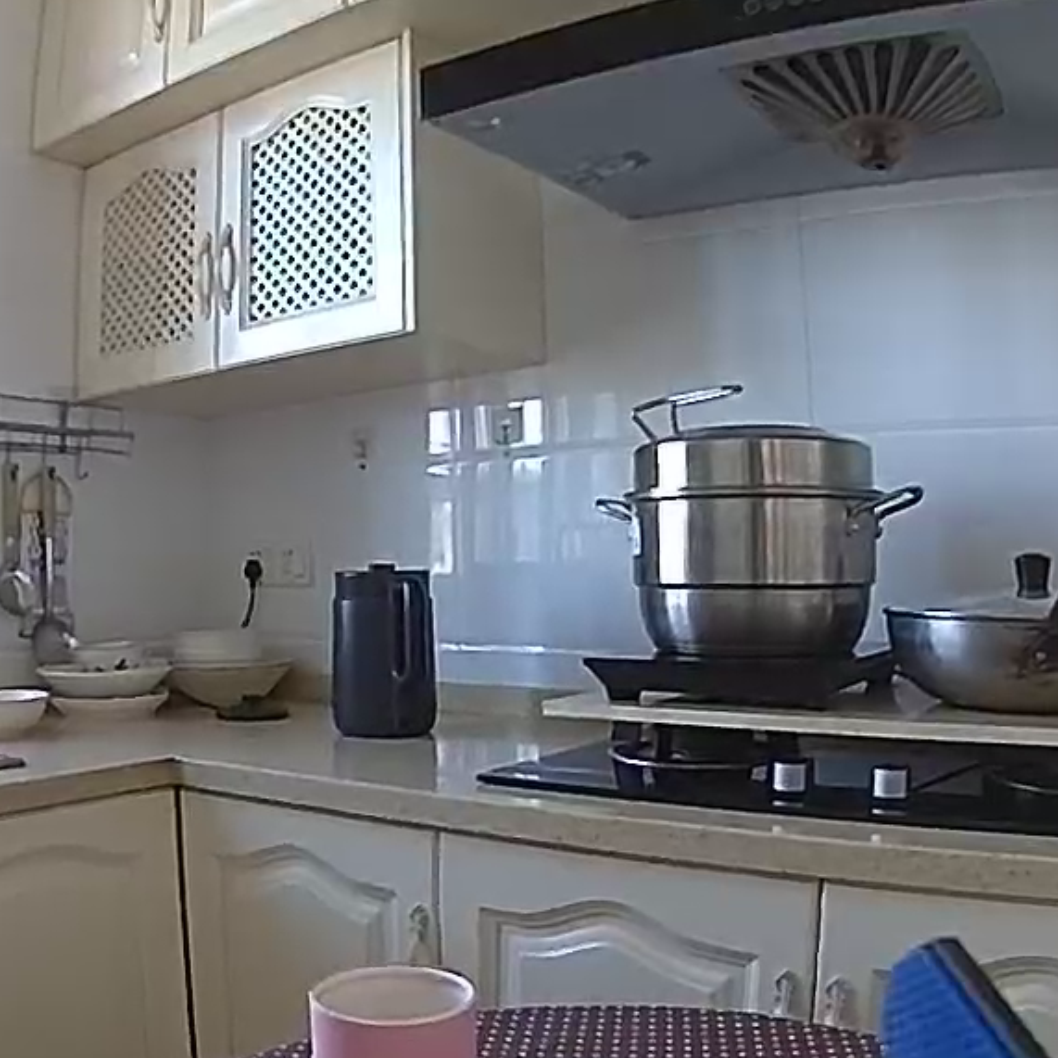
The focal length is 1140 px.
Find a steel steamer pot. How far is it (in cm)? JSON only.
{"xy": [747, 521], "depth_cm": 114.1}
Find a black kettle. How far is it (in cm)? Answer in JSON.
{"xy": [377, 604], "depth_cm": 152.4}
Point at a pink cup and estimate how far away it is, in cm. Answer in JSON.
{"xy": [386, 1031], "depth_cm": 50.4}
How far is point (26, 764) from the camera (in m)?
1.309
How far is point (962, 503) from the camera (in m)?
1.328
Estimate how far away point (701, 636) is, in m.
1.179
